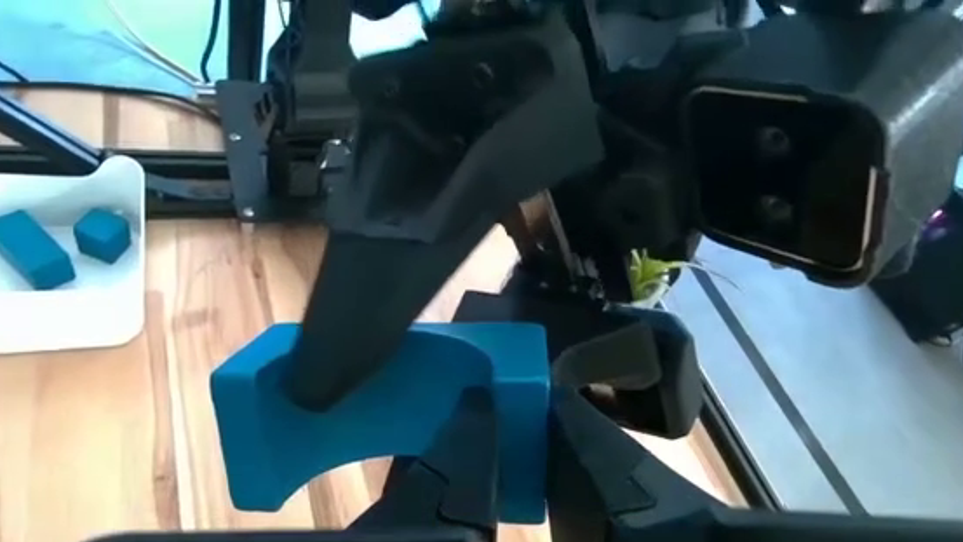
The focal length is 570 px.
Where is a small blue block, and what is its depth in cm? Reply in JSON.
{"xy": [25, 244], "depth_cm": 43.3}
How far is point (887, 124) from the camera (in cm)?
11.8
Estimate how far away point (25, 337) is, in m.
0.401
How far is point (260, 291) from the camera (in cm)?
51.7
